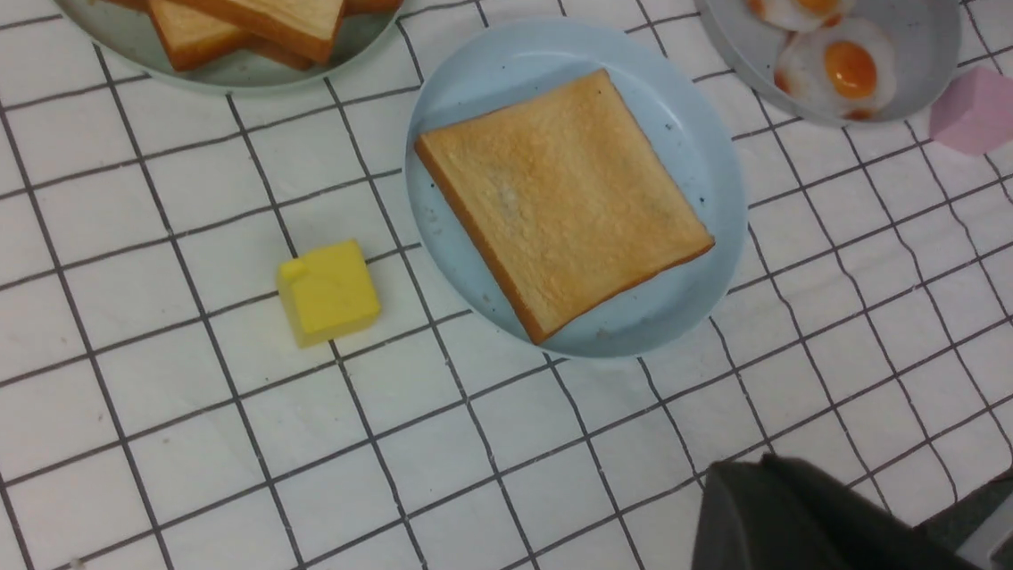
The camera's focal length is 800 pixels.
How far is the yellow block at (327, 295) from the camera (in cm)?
35.1
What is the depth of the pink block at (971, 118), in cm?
48.6
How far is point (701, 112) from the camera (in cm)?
43.9
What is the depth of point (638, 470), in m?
0.396
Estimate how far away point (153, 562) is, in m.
0.331
